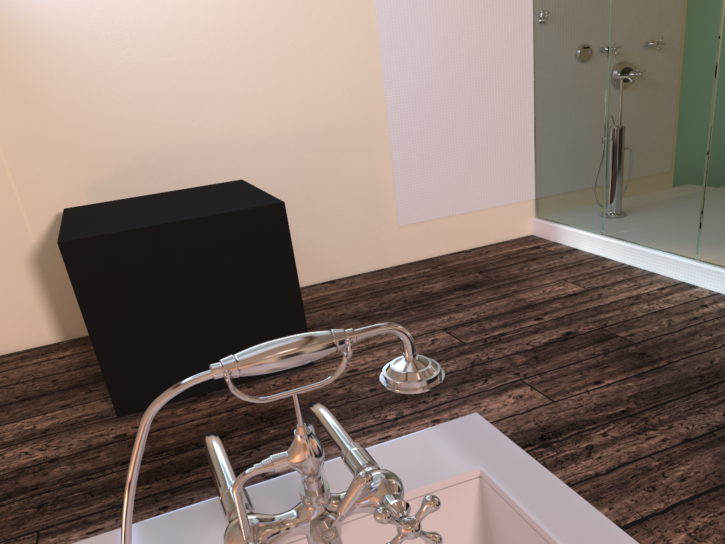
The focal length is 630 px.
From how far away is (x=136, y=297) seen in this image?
2470 millimetres

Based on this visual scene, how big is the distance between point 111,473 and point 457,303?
6.32ft

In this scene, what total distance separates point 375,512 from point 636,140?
11.0ft

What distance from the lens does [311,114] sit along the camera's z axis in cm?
363

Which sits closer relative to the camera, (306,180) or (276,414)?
(276,414)

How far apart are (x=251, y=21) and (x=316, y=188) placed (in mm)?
971

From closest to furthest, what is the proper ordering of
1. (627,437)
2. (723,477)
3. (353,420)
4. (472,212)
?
(723,477) < (627,437) < (353,420) < (472,212)

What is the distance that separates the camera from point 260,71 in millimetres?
3458

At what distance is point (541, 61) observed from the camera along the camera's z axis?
4.01 m

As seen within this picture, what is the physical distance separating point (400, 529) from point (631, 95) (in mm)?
3370

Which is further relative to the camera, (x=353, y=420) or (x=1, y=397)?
(x=1, y=397)

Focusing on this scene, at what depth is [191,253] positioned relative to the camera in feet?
8.19

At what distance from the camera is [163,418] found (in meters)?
2.57

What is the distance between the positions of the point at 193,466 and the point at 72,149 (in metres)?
1.89

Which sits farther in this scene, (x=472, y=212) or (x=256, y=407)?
(x=472, y=212)

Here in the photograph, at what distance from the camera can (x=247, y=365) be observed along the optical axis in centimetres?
59

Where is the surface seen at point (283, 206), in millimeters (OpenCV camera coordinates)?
(-324, -372, 2578)

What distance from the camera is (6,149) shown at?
3.10 m

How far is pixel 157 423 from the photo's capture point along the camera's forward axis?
255cm

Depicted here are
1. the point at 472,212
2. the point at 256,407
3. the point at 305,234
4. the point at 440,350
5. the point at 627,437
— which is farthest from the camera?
the point at 472,212

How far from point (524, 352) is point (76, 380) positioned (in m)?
2.11

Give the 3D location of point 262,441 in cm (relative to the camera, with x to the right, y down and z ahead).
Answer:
(-37, 54, 234)

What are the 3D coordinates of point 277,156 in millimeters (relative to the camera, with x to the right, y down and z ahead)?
(-489, -815, 3630)
